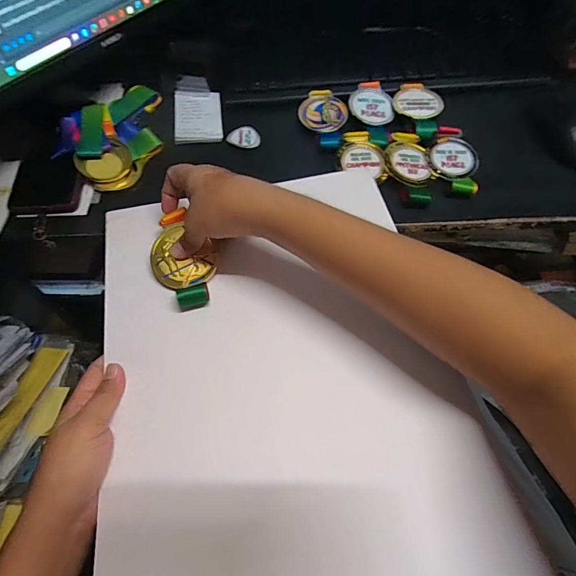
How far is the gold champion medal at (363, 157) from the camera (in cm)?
45.1
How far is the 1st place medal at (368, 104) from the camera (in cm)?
50.4
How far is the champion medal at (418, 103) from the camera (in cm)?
50.0
